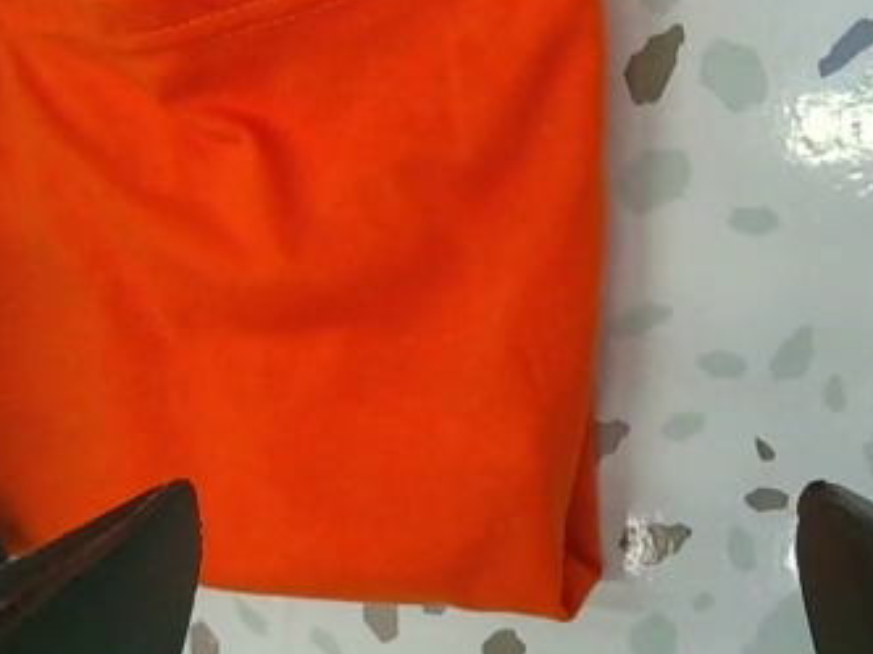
In this picture, the orange cloth at (277, 9) is left of the gripper or right? -> Left.
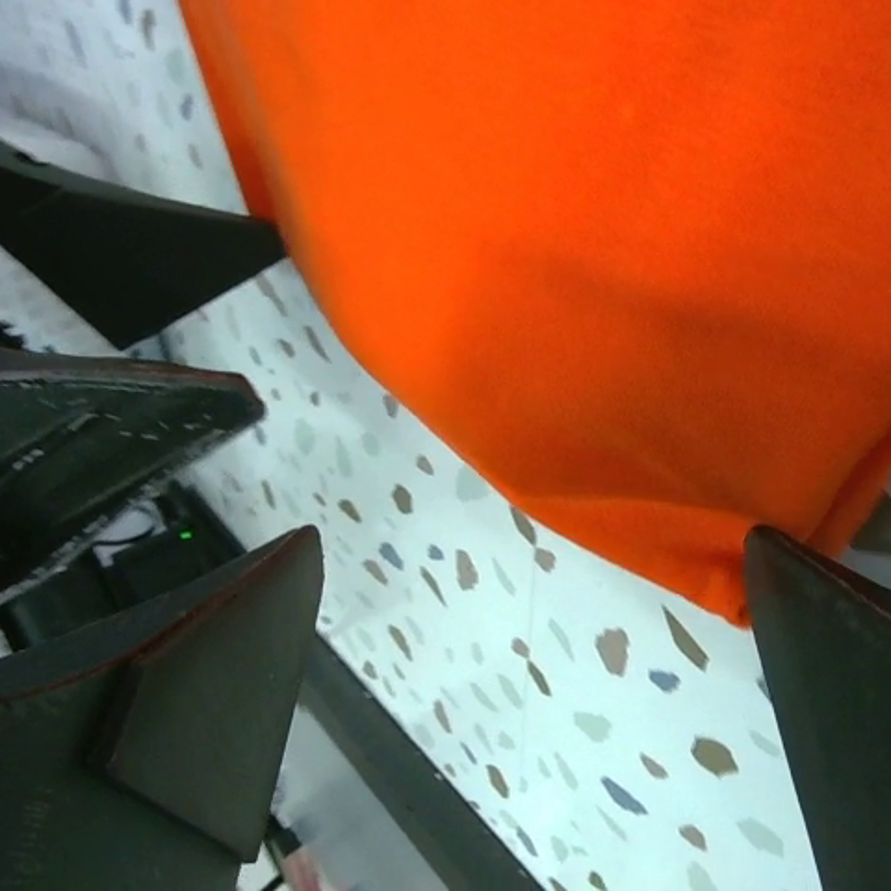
In this picture, the orange cloth at (678, 255) is left of the gripper or right? -> Right.
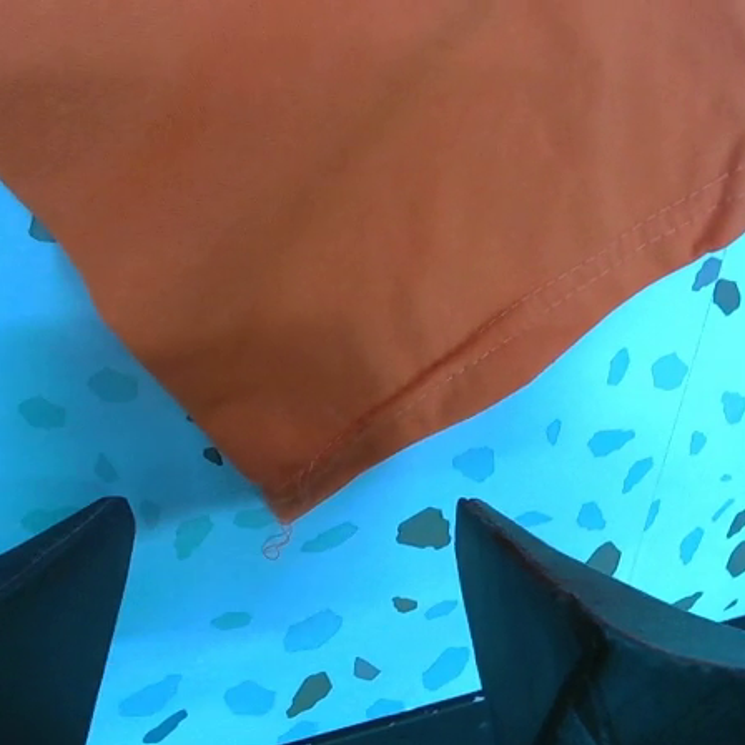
In this picture, the orange cloth at (346, 215) is left of the gripper or right? -> Right.
